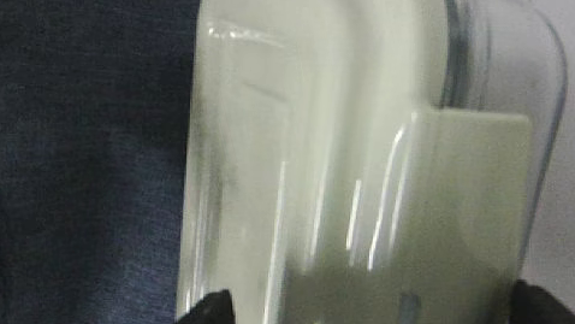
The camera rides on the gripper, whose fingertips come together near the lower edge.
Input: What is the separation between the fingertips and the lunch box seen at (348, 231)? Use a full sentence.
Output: The gap between the jaw tips and the lunch box seen at (348, 231) is about 24 millimeters.
